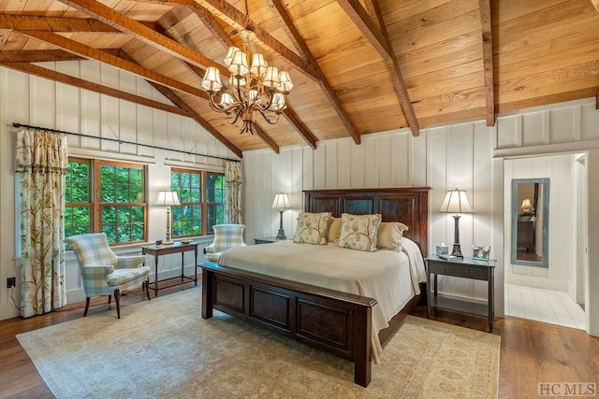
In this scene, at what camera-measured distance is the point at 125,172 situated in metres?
4.75

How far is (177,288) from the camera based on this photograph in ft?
15.5

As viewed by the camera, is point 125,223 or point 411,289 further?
point 125,223

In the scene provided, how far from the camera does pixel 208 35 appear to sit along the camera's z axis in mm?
3777

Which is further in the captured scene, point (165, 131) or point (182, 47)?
point (165, 131)

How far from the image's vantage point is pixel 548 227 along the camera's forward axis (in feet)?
15.5

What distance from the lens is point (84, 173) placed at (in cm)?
429

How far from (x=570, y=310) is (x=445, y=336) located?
7.23 feet

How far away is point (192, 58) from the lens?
337 cm

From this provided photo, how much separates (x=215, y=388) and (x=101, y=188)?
3697 mm

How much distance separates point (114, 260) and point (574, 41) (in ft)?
19.3

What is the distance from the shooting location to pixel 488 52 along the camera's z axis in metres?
2.84

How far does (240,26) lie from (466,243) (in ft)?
12.7

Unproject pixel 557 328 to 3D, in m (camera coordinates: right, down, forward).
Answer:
(2.96, 1.48, 3.27)

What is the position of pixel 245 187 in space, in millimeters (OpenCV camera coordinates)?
(-1244, -281, 6586)

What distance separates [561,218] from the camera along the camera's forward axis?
4613mm

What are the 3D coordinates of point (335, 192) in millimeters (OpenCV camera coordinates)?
(632, -131, 4992)

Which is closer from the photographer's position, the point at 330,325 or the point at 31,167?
the point at 330,325

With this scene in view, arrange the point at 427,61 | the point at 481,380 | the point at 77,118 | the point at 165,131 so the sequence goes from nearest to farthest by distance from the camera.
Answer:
the point at 481,380 → the point at 427,61 → the point at 77,118 → the point at 165,131

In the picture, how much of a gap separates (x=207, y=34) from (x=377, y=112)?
2607mm

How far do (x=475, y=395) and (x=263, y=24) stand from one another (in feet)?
13.7

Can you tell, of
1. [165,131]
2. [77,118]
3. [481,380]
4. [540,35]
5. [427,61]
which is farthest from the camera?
[165,131]

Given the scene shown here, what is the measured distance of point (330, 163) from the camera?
17.3 ft
